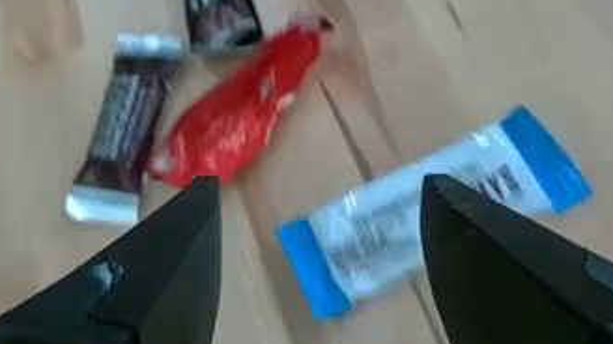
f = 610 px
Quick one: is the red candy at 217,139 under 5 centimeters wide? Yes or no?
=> yes
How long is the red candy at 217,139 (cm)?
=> 7.6 centimeters
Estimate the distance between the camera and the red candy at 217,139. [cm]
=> 21.6 centimeters
